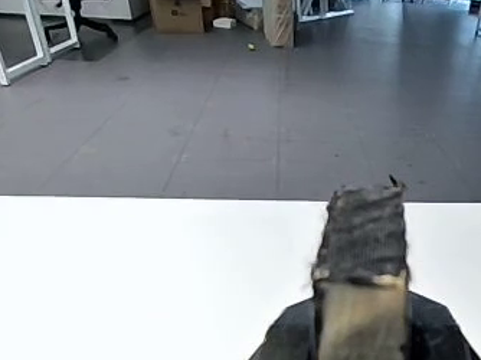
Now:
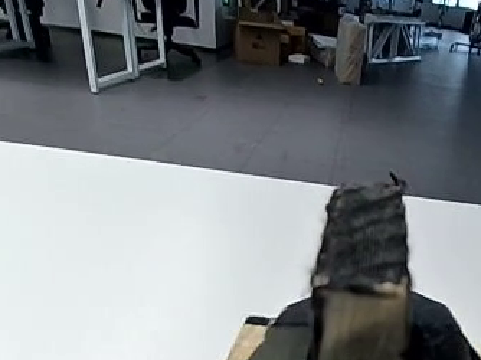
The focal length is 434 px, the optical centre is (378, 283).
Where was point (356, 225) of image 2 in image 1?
on the gripper
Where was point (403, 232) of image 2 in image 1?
on the gripper
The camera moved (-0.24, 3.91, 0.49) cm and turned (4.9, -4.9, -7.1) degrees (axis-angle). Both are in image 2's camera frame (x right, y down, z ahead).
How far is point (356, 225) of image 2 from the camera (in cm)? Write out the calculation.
Same point in image 1: it moves with the camera, so can't triangulate
Estimated depth ≈ 6.7 cm
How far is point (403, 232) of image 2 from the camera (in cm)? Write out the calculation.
Same point in image 1: it moves with the camera, so can't triangulate
Estimated depth ≈ 6.6 cm
